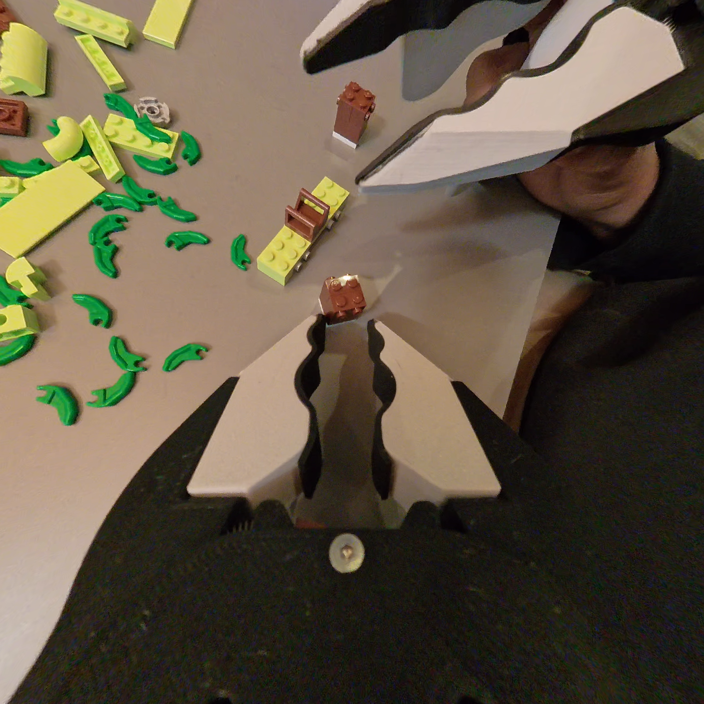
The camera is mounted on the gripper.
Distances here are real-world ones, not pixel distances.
The point at [553, 185] and the point at [91, 399] sit about 11 inches from each other.
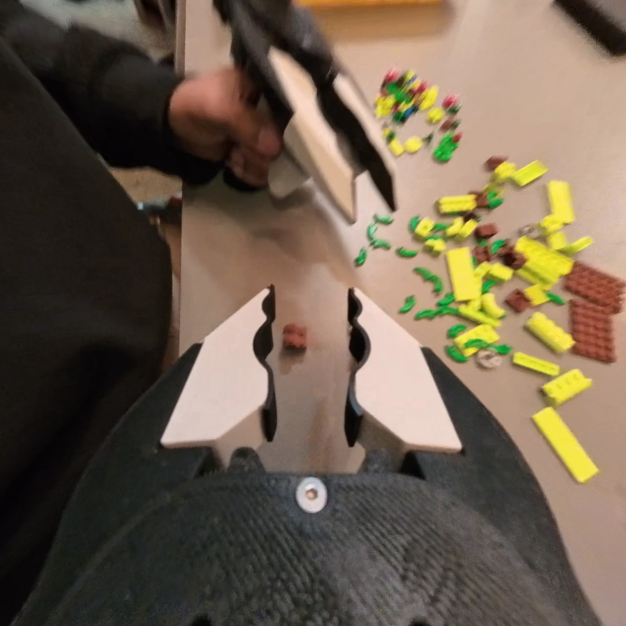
The point at [551, 322] and the point at [215, 180] sit about 13 inches from each other.
